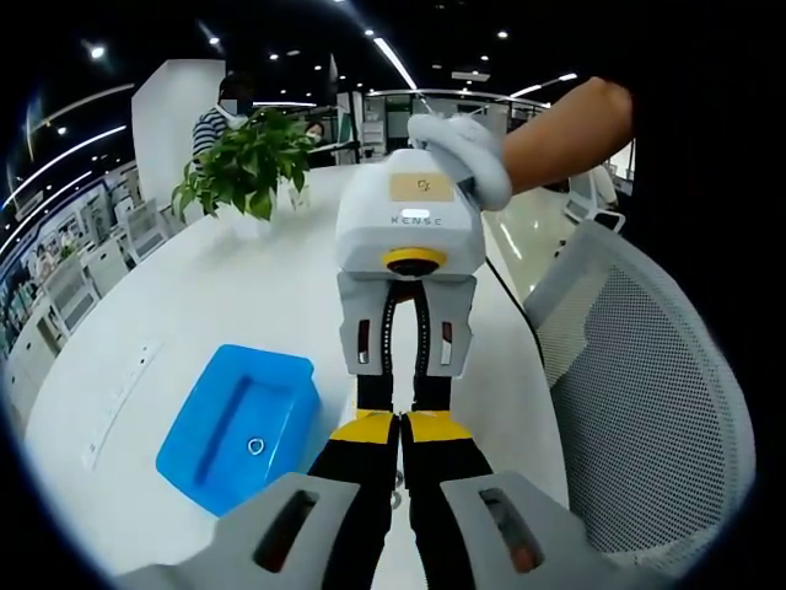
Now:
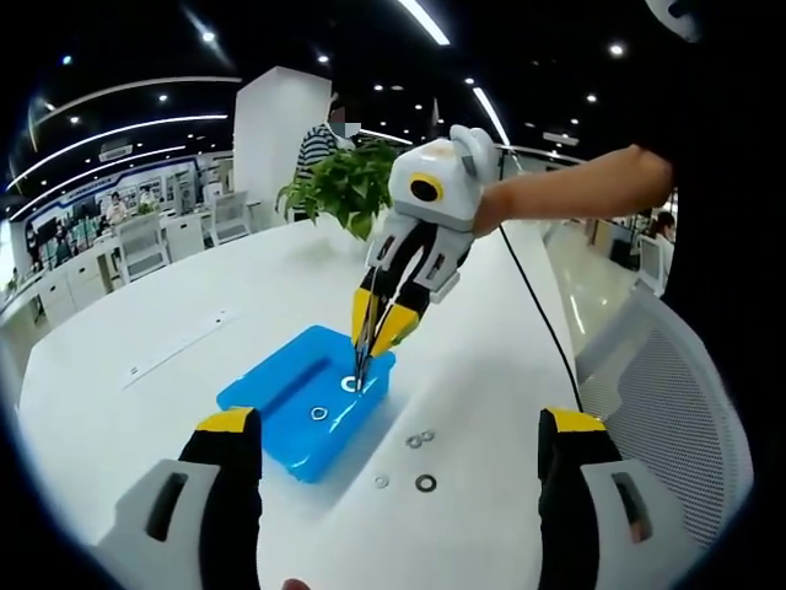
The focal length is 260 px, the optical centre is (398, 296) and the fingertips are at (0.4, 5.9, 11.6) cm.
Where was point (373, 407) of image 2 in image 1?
[310, 422]
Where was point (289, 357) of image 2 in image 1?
[208, 389]
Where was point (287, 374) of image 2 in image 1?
[213, 410]
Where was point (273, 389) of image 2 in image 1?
[204, 434]
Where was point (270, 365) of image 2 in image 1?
[193, 405]
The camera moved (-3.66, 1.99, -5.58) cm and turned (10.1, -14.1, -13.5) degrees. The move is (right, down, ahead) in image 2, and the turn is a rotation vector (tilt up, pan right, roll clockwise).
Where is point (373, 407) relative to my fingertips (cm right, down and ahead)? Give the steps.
In image 1: (310, 422)
Lens distortion: too large to triangulate
Depth: about 26.6 cm
Right of the camera: about -2.7 cm
Down from the camera: about 12.2 cm
Offset = (right, down, depth) - fingertips = (-2.7, 12.2, 26.6) - (0.4, 5.9, 11.6) = (-3.1, 6.3, 15.0) cm
Between the fingers? no
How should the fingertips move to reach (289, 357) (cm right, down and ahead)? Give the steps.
In image 1: (208, 389)
Lens distortion: too large to triangulate
Depth: about 28.3 cm
Right of the camera: about -12.9 cm
Down from the camera: about 7.2 cm
Offset = (right, down, depth) - fingertips = (-12.9, 7.2, 28.3) - (0.4, 5.9, 11.6) = (-13.3, 1.3, 16.7) cm
Between the fingers? no
